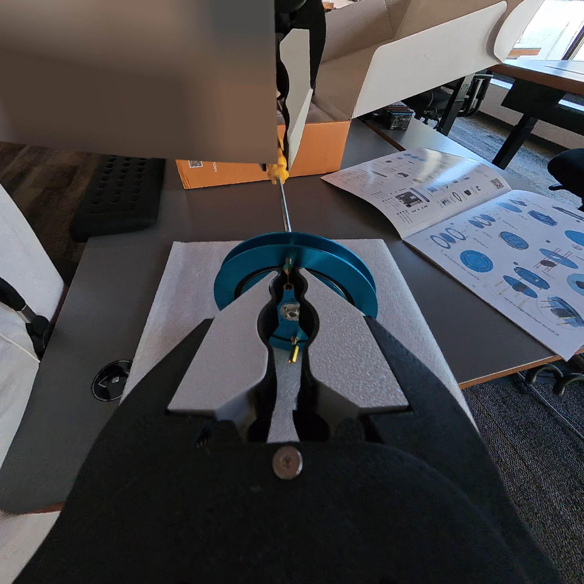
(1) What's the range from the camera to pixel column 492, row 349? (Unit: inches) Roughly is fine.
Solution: Maybe 10 inches.
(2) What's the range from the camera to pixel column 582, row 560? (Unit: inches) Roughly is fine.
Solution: Maybe 26 inches.
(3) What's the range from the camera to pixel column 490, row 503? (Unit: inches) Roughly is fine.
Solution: Maybe 2 inches.
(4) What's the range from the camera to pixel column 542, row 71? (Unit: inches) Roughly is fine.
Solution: Maybe 37 inches.
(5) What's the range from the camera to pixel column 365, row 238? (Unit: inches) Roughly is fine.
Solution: Maybe 14 inches.
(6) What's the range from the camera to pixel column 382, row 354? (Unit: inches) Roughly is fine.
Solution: Maybe 3 inches.
